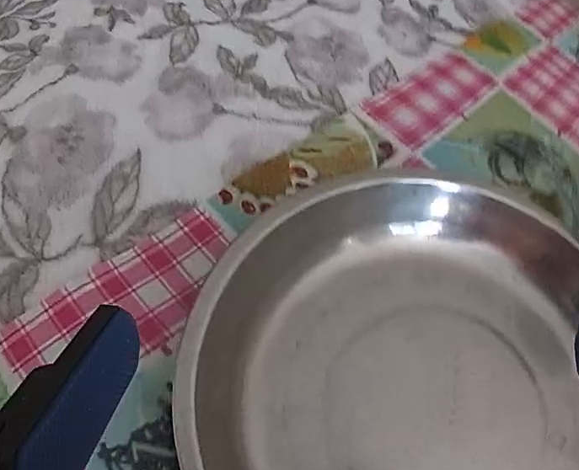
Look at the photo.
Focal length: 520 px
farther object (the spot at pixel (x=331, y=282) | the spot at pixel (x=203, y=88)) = the spot at pixel (x=203, y=88)
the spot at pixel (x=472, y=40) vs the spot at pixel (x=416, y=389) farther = the spot at pixel (x=472, y=40)
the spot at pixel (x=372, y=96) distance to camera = 328 mm
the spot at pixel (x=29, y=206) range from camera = 240 mm
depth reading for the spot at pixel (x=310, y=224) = 235 mm
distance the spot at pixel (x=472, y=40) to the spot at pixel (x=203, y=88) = 236 mm
